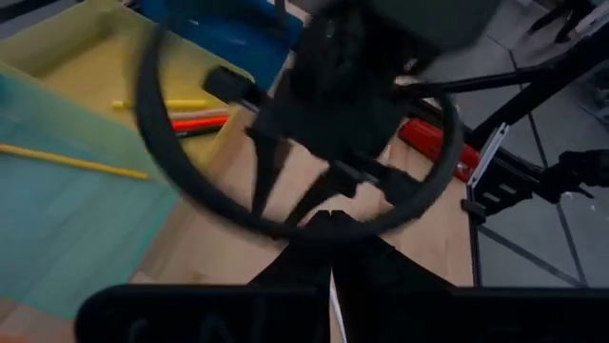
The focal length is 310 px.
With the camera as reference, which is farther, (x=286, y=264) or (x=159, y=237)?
(x=159, y=237)

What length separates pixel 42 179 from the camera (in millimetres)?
337

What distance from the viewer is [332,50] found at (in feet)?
0.490

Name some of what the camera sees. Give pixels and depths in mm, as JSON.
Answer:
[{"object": "yellow bin", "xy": [86, 57], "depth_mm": 445}]

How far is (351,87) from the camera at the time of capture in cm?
15.3

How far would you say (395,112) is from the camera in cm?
16.4

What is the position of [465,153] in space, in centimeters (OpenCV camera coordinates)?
(33.1, -4.3, 63.7)

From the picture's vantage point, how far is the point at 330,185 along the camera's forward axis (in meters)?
0.219

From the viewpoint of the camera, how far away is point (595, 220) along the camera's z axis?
2.700 m

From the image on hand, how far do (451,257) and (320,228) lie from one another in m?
0.522

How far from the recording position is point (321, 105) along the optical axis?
15.8 centimetres

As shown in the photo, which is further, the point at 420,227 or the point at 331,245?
the point at 420,227

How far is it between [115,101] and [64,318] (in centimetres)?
27.6

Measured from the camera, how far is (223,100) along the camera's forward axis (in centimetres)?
22.3

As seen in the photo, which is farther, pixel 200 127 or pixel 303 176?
pixel 303 176

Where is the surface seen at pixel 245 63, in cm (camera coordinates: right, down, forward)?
(-11.2, -20.6, 57.0)

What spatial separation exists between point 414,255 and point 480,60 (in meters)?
3.909

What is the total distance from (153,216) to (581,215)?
3.455 metres
